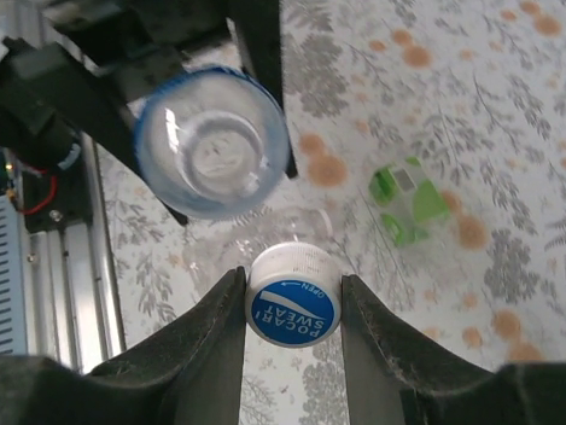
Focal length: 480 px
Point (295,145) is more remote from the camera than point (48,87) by 38.1 centimeters.
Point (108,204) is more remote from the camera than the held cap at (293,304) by 40.8 centimeters.
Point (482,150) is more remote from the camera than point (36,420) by 53.0 centimeters.
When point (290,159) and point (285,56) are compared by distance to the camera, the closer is point (290,159).
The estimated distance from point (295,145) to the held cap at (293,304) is 45.3 centimeters.
